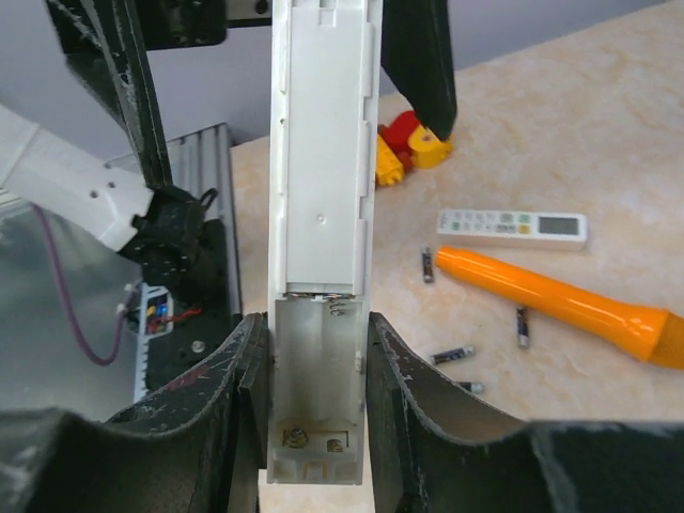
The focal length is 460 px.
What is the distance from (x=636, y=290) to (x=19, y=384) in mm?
691

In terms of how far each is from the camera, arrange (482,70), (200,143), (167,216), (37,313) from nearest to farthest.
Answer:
(167,216)
(37,313)
(482,70)
(200,143)

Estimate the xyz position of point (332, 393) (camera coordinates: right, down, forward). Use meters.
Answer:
(-0.003, 0.039, 0.133)

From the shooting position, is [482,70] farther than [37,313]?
Yes

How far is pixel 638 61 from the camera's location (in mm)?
610

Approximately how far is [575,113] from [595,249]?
206 mm

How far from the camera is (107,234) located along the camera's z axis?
0.426m

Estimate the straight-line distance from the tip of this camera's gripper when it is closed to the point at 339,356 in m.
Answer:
0.020

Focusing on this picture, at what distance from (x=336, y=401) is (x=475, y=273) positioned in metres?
0.358

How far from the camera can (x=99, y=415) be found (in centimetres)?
49.7

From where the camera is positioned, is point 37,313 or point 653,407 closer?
point 653,407

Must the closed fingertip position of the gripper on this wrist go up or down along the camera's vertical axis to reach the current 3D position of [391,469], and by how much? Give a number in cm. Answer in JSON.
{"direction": "down", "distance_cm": 2.2}

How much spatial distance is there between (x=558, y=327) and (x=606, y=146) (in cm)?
24.5

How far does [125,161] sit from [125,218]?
14.70 inches

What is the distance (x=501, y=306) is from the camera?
46.6 cm

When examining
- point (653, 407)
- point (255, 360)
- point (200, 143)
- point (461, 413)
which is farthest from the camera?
point (200, 143)

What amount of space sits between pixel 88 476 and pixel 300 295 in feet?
0.289

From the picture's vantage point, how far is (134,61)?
12.6 centimetres

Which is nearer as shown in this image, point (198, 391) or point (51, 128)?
point (198, 391)

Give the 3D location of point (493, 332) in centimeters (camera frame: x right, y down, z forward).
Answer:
(14.7, 7.5, 45.4)

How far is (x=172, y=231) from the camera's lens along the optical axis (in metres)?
0.448

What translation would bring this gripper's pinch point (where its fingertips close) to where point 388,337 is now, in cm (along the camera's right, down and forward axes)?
(2.0, -0.1, -3.0)

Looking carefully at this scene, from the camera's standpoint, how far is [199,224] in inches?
19.00

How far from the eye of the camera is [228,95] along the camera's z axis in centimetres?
71.4

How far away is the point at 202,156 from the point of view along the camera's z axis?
2.332 ft

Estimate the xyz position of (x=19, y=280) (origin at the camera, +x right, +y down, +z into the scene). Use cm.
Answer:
(-46.5, 3.5, 64.9)

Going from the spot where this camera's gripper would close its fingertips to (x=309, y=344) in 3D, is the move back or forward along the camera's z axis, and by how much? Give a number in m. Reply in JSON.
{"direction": "back", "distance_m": 0.018}
